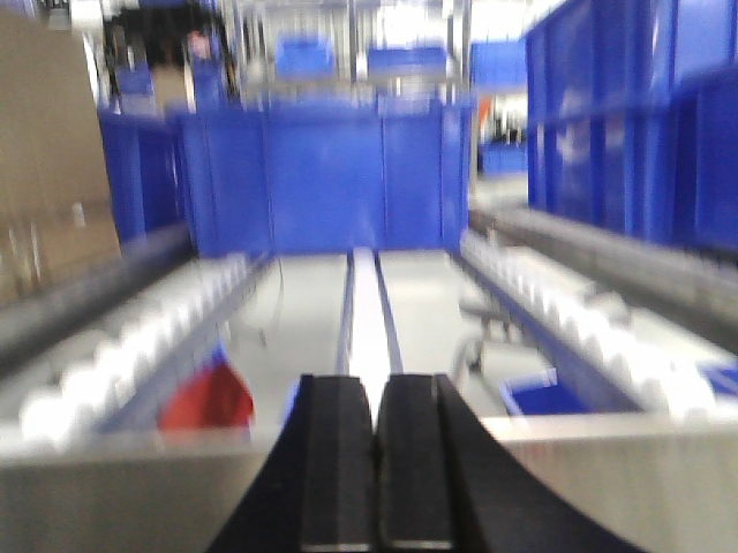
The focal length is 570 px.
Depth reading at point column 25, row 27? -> Roughly 49.7 cm from the viewpoint.
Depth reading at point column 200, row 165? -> Roughly 65.2 cm from the viewpoint.
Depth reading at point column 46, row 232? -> Roughly 53.3 cm from the viewpoint.
